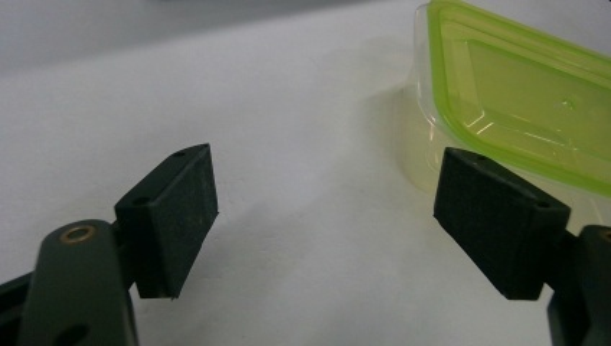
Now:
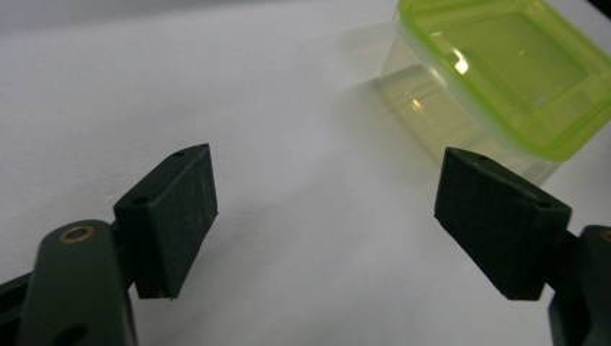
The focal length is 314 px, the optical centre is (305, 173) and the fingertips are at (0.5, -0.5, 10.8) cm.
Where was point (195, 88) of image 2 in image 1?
[208, 109]
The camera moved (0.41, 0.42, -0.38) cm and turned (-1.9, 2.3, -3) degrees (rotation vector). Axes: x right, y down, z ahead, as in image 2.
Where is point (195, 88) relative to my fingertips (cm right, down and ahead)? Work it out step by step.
Same point in image 1: (208, 109)
Lens distortion: small
Corrected for the turn = (208, 109) rotated by (1.9, -2.3, 3) degrees = (197, 92)
Shift in y = 92 - 88 = 4 px, too small to triangulate
Estimated depth ~ 15.5 cm
Right of the camera = (x - centre x) * depth / focal length = (195 - 305) * 15.5 / 314 = -5.4 cm
Down from the camera = (y - centre y) * depth / focal length = (88 - 173) * 15.5 / 314 = -4.2 cm
From the fingertips = (right, down, depth) - fingertips = (-5.4, -4.2, 15.5) - (0.5, -0.5, 10.8) = (-5.9, -3.7, 4.7) cm
Would the fingertips close on that exact spot? no
